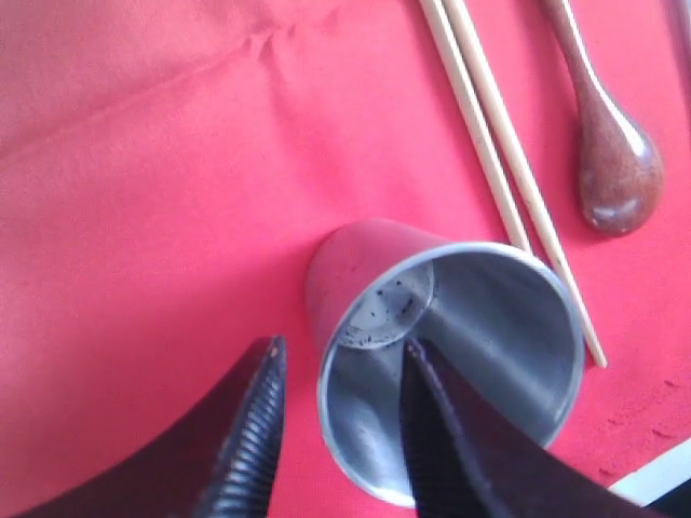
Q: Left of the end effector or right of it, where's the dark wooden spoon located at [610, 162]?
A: Right.
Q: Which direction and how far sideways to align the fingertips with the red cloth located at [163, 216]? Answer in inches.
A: 2.6in left.
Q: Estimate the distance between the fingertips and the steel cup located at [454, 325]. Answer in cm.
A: Roughly 10.1cm.
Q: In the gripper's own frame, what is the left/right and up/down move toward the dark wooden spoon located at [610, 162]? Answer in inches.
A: 4.4in right, 0.8in up.
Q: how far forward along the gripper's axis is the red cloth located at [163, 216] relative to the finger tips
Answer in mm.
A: Roughly 83mm.
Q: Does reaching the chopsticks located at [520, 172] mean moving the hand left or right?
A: Right.
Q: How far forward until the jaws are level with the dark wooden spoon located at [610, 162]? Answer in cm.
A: Roughly 12.2cm.
